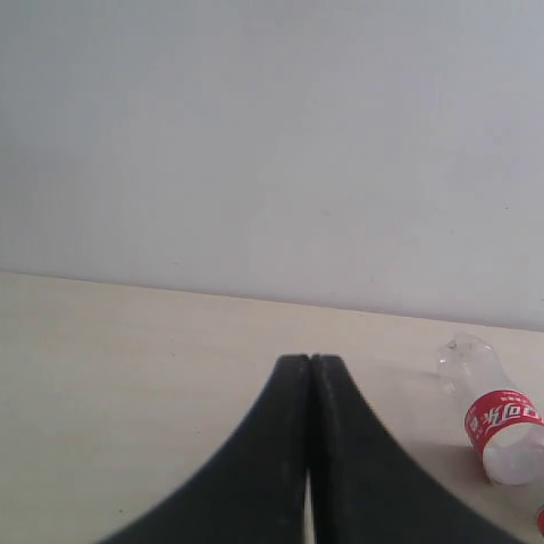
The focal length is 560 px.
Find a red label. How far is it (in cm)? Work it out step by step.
Location: (501, 409)
Edge pixels: (466, 431), (531, 402)
Span in the image = sqrt((531 - 466)^2 + (431 - 402)^2) = 71 px
Actual span ≈ 5.8 cm
Distance = focal length * actual span / span in the image = 560 * 5.8 / 71 = 45.7 cm
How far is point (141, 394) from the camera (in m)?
0.49
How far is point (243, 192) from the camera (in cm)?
66.1
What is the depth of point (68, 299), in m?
0.63
